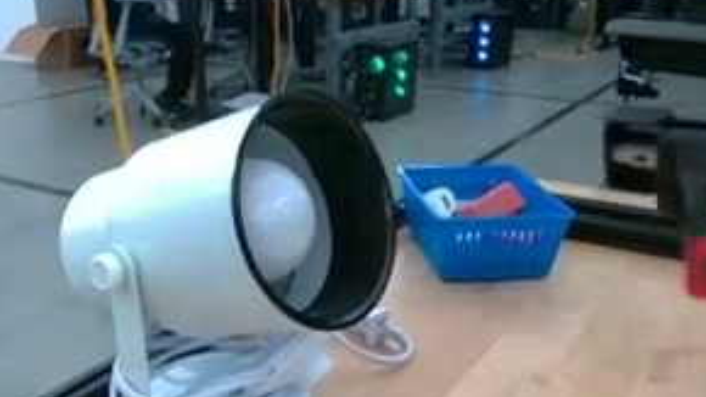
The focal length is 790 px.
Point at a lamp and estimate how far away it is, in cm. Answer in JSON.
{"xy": [227, 235], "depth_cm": 32.1}
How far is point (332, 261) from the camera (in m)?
0.41
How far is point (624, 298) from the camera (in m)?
0.60
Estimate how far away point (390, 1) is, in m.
4.98
